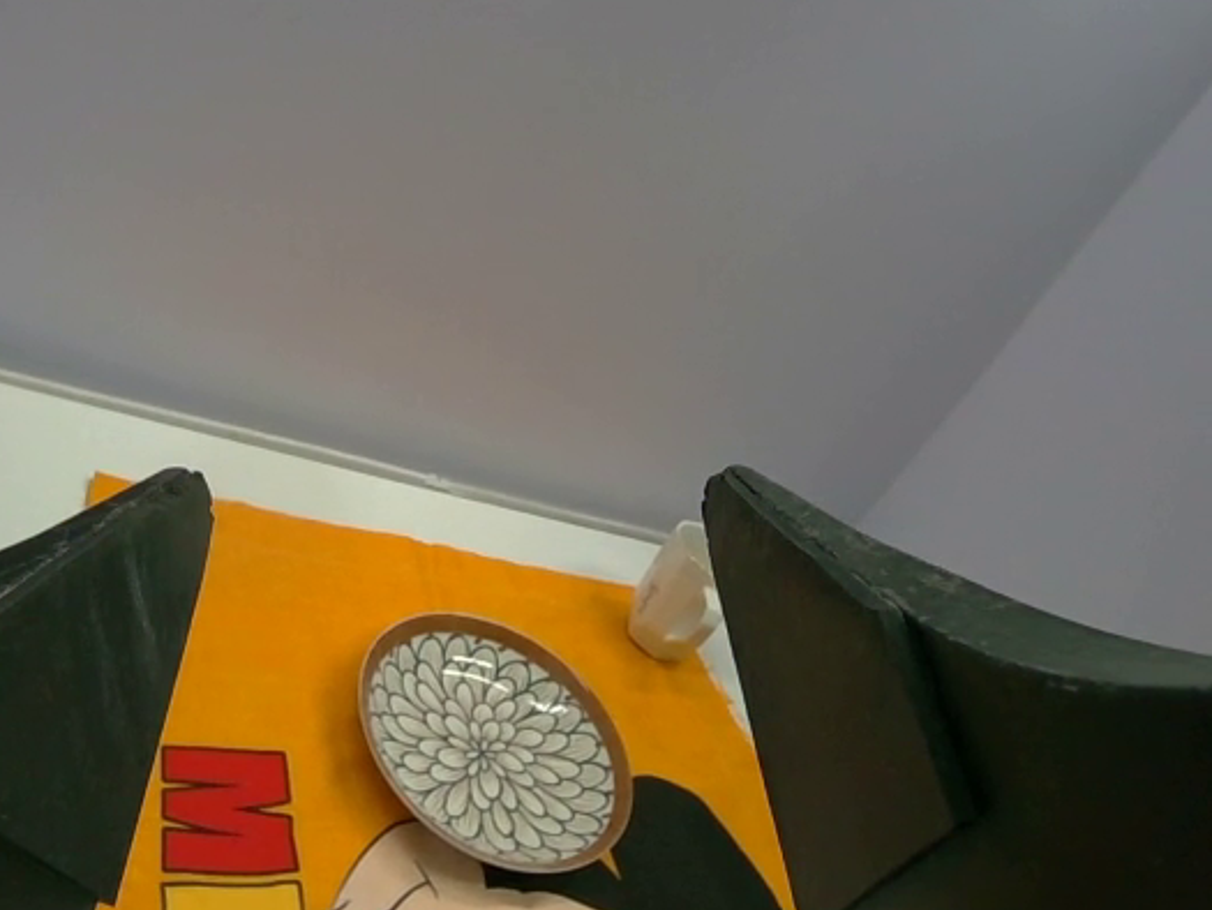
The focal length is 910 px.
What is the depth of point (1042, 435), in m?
0.956
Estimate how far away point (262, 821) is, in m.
0.508
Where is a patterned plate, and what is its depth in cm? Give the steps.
Position in the image: (490, 735)
Endpoints: (390, 631), (597, 855)
Span in pixels = √((597 − 390)² + (855 − 631)²) = 305 px
Real span ≈ 20.2 cm
Depth = focal length × real span / span in pixels = 910 × 20.2 / 305 = 60.3 cm
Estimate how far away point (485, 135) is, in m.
0.745
